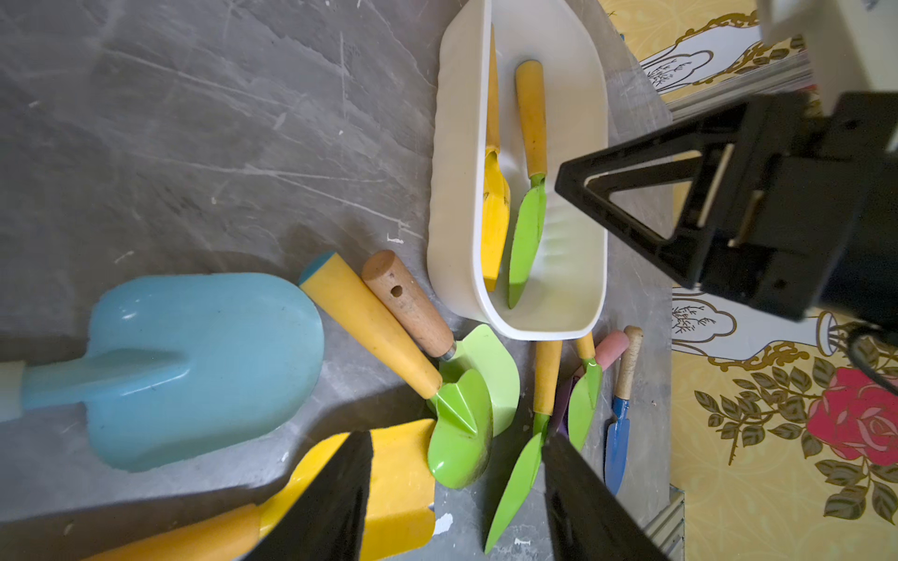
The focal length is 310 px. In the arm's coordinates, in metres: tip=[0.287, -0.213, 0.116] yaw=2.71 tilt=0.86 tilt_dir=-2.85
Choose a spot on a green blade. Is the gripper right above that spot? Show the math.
Green blade: pixel (531, 213)
Going straight down, the gripper lands at: (322, 375)
Error right in the image ≈ 0.156 m
Error up in the image ≈ 0.105 m
Image right, in the arm's axes = (cos(yaw), sin(yaw)) = (cos(2.71), sin(2.71)) = (-0.908, 0.418)
Image up, in the arm's axes = (-sin(yaw), cos(yaw)) = (-0.418, -0.908)
Move = error right * image right + error up * image up = 0.156 * (-0.908, 0.418) + 0.105 * (-0.418, -0.908) = (-0.186, -0.030) m
New position = tip + move = (0.287, -0.213) + (-0.186, -0.030) = (0.101, -0.243) m
Distance to move = sqrt((-0.186)^2 + (-0.030)^2) = 0.188 m
Lined up (within 0.02 m)? 0.188 >= 0.02, so no
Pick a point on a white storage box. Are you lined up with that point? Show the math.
White storage box: pixel (540, 32)
Going straight down, the gripper lands at: (322, 375)
Error right in the image ≈ 0.160 m
Error up in the image ≈ 0.249 m
Image right, in the arm's axes = (cos(yaw), sin(yaw)) = (cos(2.71), sin(2.71)) = (-0.908, 0.418)
Image up, in the arm's axes = (-sin(yaw), cos(yaw)) = (-0.418, -0.908)
Move = error right * image right + error up * image up = 0.160 * (-0.908, 0.418) + 0.249 * (-0.418, -0.908) = (-0.249, -0.159) m
New position = tip + move = (0.287, -0.213) + (-0.249, -0.159) = (0.038, -0.372) m
Distance to move = sqrt((-0.249)^2 + (-0.159)^2) = 0.295 m
Lined up (within 0.02 m)? 0.295 >= 0.02, so no
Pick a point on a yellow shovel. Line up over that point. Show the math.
Yellow shovel: pixel (400, 519)
Going straight down, the gripper lands at: (322, 375)
Error right in the image ≈ 0.042 m
Error up in the image ≈ -0.084 m
Image right, in the arm's axes = (cos(yaw), sin(yaw)) = (cos(2.71), sin(2.71)) = (-0.908, 0.418)
Image up, in the arm's axes = (-sin(yaw), cos(yaw)) = (-0.418, -0.908)
Move = error right * image right + error up * image up = 0.042 * (-0.908, 0.418) + (-0.084) * (-0.418, -0.908) = (-0.003, 0.094) m
New position = tip + move = (0.287, -0.213) + (-0.003, 0.094) = (0.284, -0.119) m
Distance to move = sqrt((-0.003)^2 + 0.094^2) = 0.094 m
Lined up before moving (within 0.02 m)? 0.094 >= 0.02, so no
